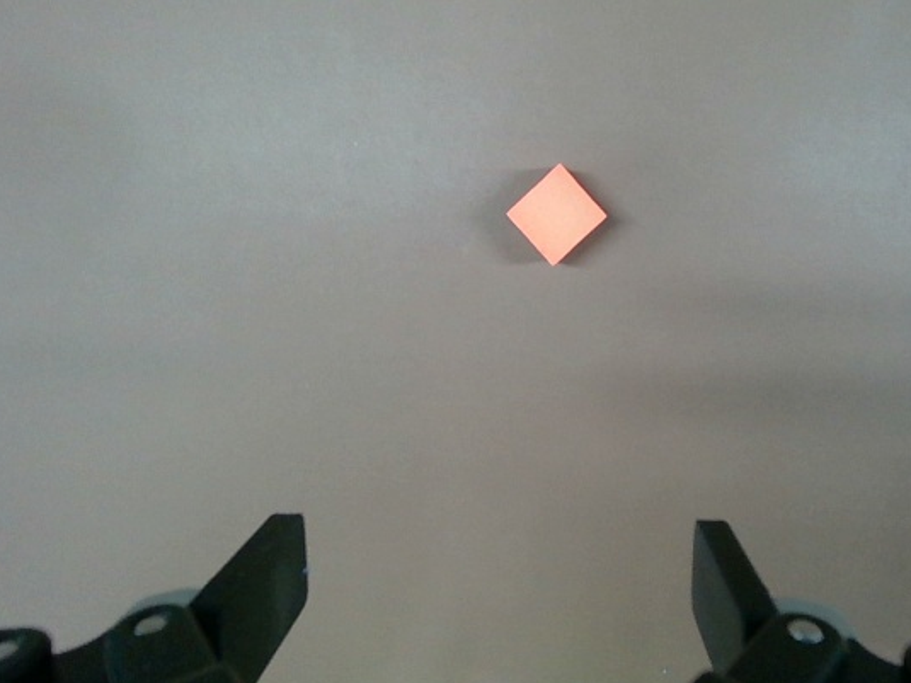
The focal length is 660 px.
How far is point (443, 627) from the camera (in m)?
0.68
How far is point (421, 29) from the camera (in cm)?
58.9
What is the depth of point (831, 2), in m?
0.58
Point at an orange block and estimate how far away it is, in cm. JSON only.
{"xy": [557, 213], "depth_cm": 55.2}
